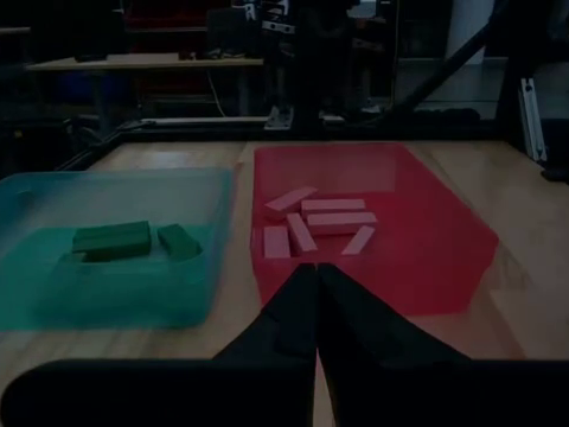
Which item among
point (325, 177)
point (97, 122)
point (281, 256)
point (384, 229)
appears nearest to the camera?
point (281, 256)

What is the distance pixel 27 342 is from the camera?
305 mm

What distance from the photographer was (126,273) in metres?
0.280

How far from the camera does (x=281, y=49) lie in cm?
56.8

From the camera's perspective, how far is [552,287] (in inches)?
13.37

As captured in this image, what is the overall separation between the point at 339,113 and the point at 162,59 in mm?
2535

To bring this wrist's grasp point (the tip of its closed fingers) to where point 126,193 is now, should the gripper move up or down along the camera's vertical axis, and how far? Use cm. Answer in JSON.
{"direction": "up", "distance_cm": 4.3}

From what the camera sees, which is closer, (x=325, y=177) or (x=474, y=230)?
(x=474, y=230)

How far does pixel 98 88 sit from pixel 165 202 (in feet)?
10.737

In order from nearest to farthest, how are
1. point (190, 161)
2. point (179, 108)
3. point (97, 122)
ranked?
point (190, 161) < point (97, 122) < point (179, 108)

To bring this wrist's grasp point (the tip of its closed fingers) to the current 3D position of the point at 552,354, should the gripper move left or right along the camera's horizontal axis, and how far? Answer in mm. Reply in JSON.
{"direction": "right", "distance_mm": 186}

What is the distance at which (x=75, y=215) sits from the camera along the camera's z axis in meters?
0.457

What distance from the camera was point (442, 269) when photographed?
289 millimetres

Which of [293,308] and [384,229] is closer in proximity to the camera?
[293,308]

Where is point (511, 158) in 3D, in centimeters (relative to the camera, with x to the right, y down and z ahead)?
(36.9, -9.0, 62.2)

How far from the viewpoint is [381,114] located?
805mm

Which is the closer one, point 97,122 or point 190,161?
point 190,161

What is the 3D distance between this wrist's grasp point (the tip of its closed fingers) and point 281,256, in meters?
0.256

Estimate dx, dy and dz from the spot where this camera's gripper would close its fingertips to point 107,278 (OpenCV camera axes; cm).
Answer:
(-14.1, 2.8, 17.2)

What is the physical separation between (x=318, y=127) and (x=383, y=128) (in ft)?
0.411

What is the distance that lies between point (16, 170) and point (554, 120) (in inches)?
104.20

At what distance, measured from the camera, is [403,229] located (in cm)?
43.3

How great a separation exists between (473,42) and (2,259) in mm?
772

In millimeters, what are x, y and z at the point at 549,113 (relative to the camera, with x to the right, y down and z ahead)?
(526, -199, 758)

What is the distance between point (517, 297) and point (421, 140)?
45.2cm

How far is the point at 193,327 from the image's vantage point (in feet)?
1.028

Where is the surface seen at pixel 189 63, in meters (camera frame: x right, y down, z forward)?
(-0.691, -1.085, 2.776)
